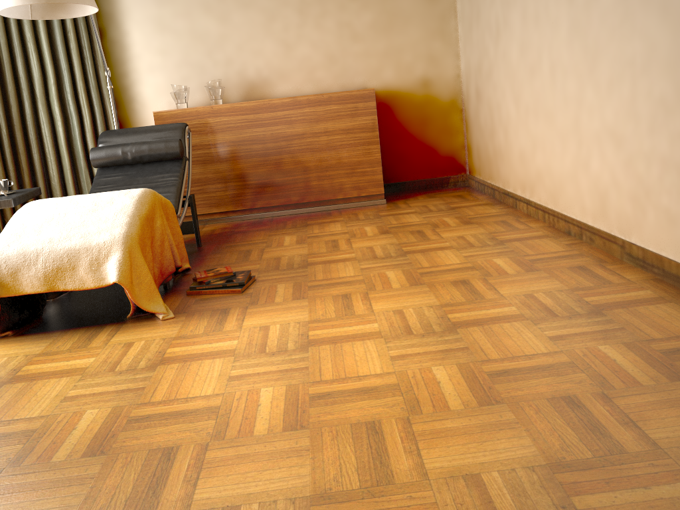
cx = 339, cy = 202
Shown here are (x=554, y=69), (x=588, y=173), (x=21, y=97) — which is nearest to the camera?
(x=588, y=173)

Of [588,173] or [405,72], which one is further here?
[405,72]

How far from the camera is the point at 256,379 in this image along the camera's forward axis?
6.02 feet

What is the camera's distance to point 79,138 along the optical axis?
438 cm

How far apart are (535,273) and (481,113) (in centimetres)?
216

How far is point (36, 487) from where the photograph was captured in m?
1.40

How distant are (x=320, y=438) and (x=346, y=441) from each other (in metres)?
0.07

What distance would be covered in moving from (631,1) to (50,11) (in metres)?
2.80

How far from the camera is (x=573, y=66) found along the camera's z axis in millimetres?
2881

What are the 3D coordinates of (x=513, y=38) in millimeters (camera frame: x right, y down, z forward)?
(1075, -1016, 3632)

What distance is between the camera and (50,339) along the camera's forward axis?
2384 millimetres

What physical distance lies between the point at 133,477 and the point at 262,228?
281cm

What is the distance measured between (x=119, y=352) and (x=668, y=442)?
5.82ft

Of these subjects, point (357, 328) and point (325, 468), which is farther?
point (357, 328)

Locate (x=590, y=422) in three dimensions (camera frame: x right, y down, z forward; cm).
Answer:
(61, 53, 142)

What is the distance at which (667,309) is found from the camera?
2.03 meters

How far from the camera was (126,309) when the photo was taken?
8.73 ft

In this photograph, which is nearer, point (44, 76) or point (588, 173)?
point (588, 173)

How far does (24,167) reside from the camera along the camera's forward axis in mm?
4165

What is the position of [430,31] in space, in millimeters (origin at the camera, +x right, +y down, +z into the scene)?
(746, -1405, 4827)

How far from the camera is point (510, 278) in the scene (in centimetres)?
253

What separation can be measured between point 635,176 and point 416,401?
147 cm

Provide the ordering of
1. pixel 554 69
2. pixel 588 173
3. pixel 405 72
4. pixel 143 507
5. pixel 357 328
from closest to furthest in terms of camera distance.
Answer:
pixel 143 507
pixel 357 328
pixel 588 173
pixel 554 69
pixel 405 72
